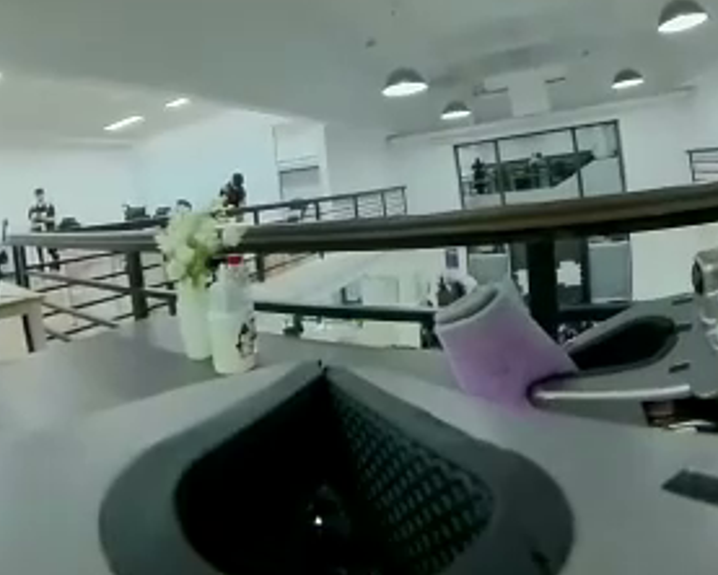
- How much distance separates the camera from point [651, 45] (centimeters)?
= 476.7
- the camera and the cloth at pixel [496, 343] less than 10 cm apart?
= nope
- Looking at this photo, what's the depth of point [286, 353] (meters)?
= 0.886
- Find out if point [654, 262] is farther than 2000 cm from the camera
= nope
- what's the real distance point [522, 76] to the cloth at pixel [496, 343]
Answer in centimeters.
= 650.6
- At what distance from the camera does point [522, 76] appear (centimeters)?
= 529.7
